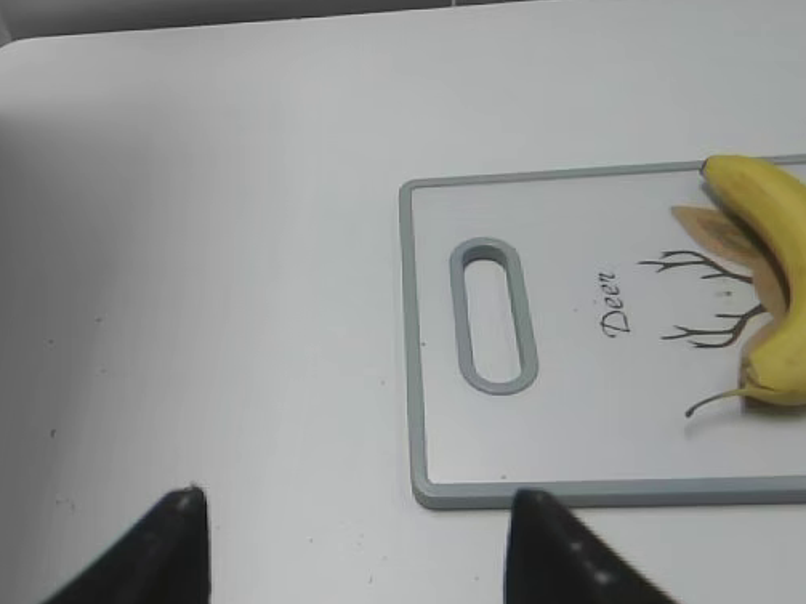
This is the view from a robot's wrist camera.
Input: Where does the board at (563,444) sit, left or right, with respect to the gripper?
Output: Easy: right.
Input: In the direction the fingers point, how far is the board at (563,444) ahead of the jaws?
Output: Roughly 22.8 cm.
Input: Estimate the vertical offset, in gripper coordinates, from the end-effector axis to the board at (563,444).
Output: The gripper should go 10.3 cm down.
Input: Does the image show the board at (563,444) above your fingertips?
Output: Yes.
